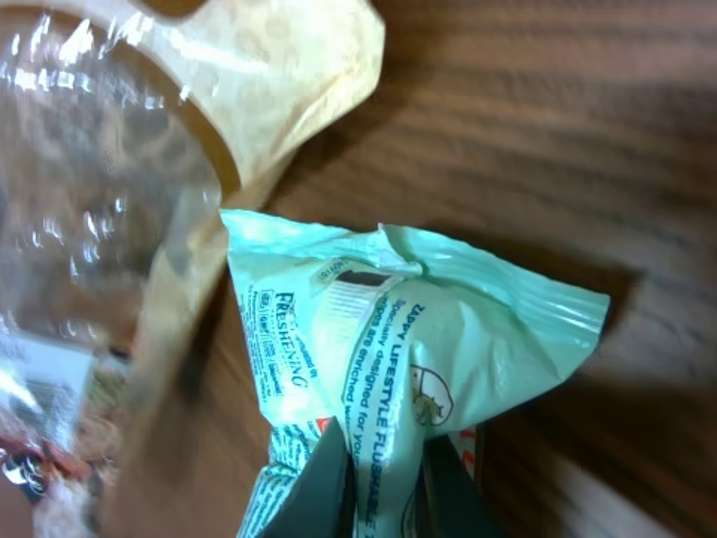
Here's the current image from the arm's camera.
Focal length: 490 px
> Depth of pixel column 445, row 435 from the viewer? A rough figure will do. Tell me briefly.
Roughly 8 centimetres.
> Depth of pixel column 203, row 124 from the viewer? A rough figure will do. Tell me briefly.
Roughly 13 centimetres.
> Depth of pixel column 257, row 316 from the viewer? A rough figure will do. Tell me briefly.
Roughly 10 centimetres.
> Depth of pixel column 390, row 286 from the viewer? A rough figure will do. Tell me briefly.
Roughly 9 centimetres.
